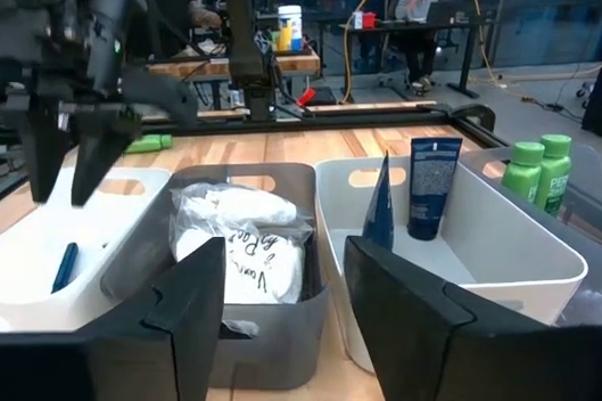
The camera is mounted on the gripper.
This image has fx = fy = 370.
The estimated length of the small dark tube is 10.0 cm.
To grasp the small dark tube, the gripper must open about 3.7 cm.
